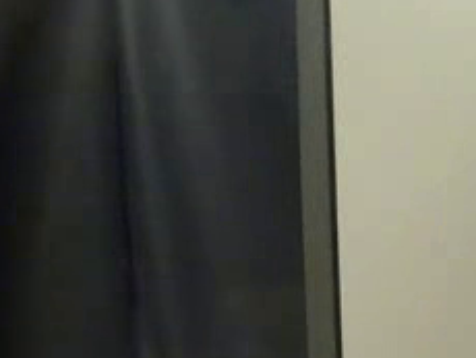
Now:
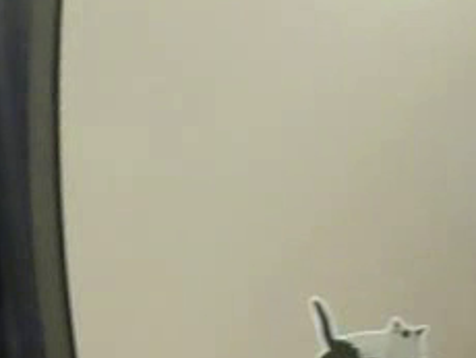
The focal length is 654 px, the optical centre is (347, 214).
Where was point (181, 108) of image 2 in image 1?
[465, 120]
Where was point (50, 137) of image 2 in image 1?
[322, 145]
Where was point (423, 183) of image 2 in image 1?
out of view
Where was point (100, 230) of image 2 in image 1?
[376, 236]
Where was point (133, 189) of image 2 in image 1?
[414, 196]
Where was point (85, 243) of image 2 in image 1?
[359, 248]
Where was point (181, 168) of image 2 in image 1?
[466, 177]
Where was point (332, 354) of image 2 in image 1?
out of view
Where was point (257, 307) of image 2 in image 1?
out of view
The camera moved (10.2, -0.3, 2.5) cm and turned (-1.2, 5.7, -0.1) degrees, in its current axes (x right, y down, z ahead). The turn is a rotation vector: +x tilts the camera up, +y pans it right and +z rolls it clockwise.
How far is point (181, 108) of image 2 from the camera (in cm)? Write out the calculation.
Match in image 1: (465, 120)
Lens distortion: too large to triangulate
Estimated depth ≈ 28.8 cm
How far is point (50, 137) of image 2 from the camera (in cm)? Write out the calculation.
Match in image 1: (322, 145)
Lens distortion: too large to triangulate
Estimated depth ≈ 29.9 cm
